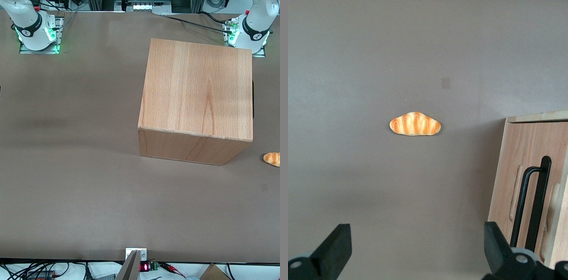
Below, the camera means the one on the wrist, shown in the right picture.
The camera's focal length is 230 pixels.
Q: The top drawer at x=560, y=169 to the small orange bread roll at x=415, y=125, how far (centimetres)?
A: roughly 36.0 cm
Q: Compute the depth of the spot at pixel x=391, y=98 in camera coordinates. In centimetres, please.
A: roughly 62.9 cm
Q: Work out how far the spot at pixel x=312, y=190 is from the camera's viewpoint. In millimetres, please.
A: roughly 652 mm
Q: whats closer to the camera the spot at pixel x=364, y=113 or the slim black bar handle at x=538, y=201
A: the slim black bar handle at x=538, y=201
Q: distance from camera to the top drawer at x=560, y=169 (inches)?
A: roughly 12.9 in
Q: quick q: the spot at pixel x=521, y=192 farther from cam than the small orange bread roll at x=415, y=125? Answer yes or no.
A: no
